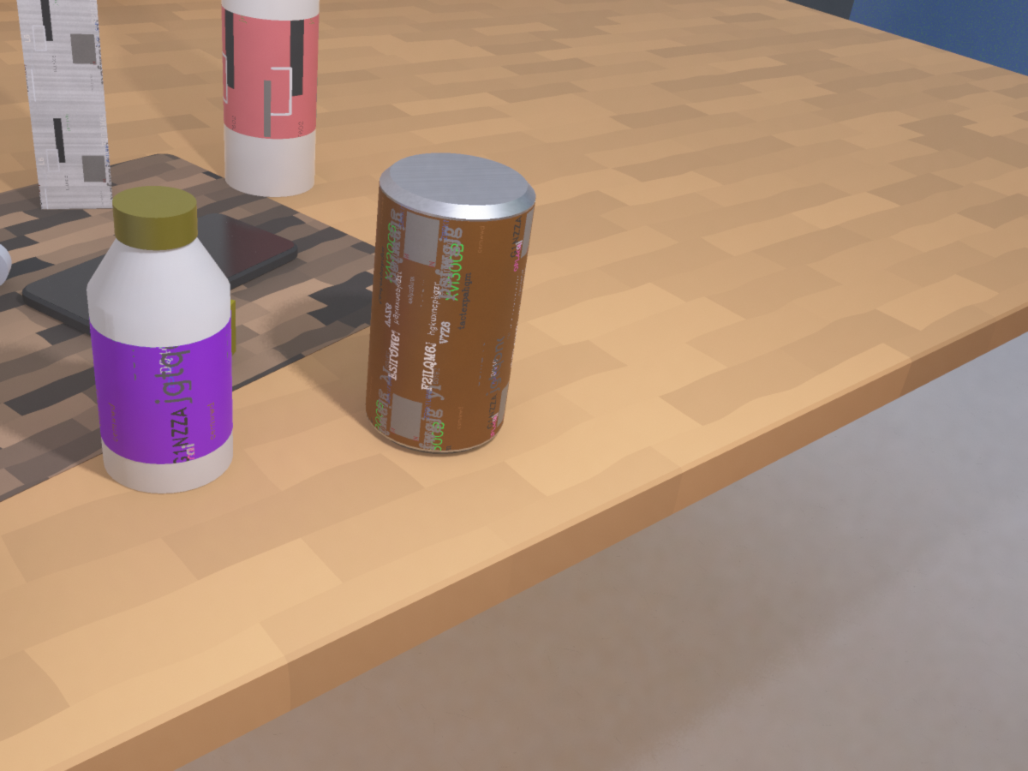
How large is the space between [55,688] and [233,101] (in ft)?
1.421

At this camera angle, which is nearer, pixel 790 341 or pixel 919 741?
pixel 790 341

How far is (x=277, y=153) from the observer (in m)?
0.688

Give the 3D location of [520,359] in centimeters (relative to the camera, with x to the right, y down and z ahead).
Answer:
(0.3, -1.4, 56.4)

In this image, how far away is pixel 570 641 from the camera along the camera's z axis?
148.1 cm

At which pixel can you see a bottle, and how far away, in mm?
(161,347), 398 mm

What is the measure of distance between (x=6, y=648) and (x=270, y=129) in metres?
0.409

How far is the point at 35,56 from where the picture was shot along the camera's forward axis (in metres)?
0.596

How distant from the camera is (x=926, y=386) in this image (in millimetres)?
2240

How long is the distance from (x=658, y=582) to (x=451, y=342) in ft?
4.034

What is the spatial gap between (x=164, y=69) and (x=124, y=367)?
58.4 centimetres

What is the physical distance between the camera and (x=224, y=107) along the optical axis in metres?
0.687

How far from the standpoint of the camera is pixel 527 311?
612 mm

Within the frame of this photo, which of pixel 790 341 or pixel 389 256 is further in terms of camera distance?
pixel 790 341

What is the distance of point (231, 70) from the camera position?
0.665m

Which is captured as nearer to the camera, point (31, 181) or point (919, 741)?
point (31, 181)

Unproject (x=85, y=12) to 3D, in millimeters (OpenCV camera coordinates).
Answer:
(-240, -209, 592)

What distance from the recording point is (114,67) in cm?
89.2
